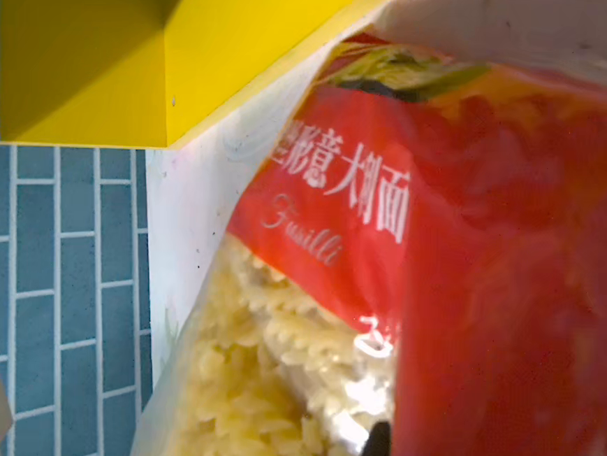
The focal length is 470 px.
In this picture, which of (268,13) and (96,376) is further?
(96,376)

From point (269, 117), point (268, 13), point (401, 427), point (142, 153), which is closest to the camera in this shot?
point (401, 427)

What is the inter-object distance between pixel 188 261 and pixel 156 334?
0.590 feet

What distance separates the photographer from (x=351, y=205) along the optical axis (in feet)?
0.412

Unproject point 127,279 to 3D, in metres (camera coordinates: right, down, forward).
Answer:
(-0.217, 0.058, 0.715)

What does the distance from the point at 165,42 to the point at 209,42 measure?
0.431 feet

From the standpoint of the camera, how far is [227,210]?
15.42 inches

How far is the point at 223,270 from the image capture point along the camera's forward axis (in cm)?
17.3

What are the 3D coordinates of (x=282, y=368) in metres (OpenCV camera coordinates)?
(-0.004, 0.037, 0.147)

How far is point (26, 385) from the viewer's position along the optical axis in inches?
26.24

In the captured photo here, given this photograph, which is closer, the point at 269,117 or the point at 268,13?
the point at 268,13

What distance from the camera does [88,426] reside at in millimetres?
688

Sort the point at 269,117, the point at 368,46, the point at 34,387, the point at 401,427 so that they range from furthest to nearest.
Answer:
the point at 34,387 → the point at 269,117 → the point at 368,46 → the point at 401,427

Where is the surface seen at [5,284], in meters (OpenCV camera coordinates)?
(-0.325, 0.053, 0.663)

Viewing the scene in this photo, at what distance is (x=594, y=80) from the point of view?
11.0cm

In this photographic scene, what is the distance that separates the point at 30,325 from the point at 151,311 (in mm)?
131

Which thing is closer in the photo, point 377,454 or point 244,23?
point 377,454

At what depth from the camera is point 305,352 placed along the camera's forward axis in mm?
139

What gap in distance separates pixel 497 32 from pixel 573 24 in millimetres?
28

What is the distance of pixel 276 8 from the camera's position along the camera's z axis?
274 millimetres

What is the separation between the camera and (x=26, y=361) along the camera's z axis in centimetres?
66.7

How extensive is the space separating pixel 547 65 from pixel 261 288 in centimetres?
10.9

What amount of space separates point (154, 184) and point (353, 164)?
54.0 centimetres
